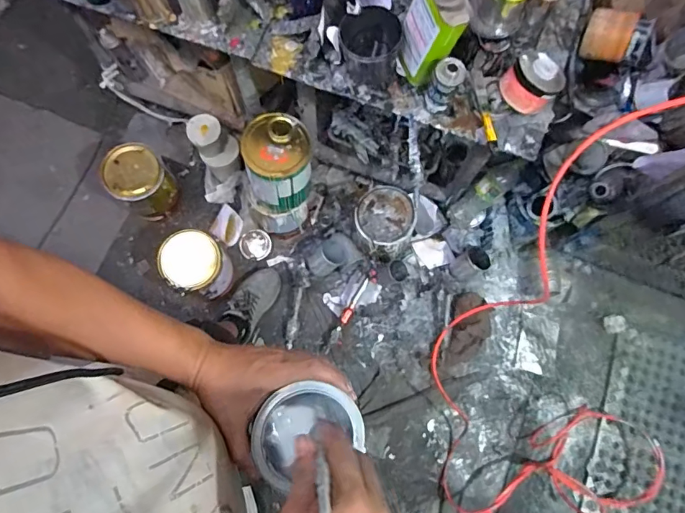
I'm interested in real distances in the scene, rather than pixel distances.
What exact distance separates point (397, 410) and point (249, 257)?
633 mm

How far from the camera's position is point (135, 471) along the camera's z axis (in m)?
0.300

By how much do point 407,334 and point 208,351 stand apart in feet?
3.031

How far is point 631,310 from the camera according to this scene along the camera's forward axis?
1326 millimetres

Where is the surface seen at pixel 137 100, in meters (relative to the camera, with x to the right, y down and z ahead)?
(-0.643, -0.490, 1.440)

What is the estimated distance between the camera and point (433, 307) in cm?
134.2

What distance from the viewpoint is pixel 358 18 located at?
0.903 meters

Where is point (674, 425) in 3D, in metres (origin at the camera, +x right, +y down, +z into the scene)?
(0.926, 0.474, 1.272)

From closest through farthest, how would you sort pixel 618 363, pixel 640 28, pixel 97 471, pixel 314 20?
pixel 97 471 → pixel 314 20 → pixel 640 28 → pixel 618 363

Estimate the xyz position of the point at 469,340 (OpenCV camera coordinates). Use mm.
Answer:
(357, 237, 1285)

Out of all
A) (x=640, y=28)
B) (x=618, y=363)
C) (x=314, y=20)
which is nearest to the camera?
(x=314, y=20)

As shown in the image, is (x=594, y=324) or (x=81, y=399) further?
(x=594, y=324)

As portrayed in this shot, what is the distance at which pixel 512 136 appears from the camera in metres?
0.914

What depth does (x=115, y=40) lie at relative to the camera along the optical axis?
47.84 inches

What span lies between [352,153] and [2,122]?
3.838 feet

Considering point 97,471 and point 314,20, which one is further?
point 314,20

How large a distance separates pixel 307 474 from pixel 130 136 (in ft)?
4.723

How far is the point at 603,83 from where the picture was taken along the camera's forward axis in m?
1.147

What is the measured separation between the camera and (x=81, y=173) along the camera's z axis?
1.460m

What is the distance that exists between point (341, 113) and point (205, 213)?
534 millimetres

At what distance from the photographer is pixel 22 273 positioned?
37.8cm

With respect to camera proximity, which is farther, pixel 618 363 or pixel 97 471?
pixel 618 363

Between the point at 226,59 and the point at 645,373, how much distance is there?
1.415 meters
